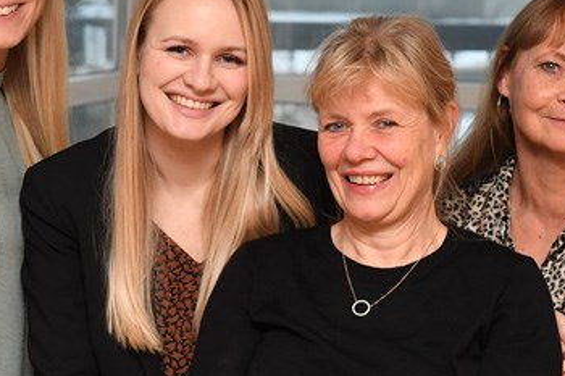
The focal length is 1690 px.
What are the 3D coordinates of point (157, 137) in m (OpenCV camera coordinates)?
(-0.19, -0.08, 2.55)

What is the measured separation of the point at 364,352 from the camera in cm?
237

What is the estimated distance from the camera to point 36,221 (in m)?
2.47

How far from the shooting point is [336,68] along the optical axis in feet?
7.97

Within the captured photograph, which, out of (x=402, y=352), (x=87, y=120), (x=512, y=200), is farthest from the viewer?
(x=87, y=120)

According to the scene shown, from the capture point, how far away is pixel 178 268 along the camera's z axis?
253cm

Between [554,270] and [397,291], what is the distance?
490 mm

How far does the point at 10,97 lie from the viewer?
8.68ft

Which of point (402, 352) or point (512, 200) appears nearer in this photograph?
point (402, 352)

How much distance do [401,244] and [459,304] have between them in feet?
0.45

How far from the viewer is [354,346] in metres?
2.37

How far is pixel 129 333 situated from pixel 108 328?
0.04 meters

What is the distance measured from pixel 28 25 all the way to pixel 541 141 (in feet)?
2.86

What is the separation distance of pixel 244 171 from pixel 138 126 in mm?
174

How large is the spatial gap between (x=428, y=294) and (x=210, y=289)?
329 millimetres

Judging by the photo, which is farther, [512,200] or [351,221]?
[512,200]

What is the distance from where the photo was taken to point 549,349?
2.36 metres

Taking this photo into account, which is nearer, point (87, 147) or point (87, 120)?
point (87, 147)

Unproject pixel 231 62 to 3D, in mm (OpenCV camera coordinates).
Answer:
(-75, -185, 2476)

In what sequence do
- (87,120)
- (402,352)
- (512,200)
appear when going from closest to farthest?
1. (402,352)
2. (512,200)
3. (87,120)

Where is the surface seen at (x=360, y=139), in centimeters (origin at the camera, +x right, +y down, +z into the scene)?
(11, -7, 242)

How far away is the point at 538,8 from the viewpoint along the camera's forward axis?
9.27 ft

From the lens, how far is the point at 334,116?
2.46m
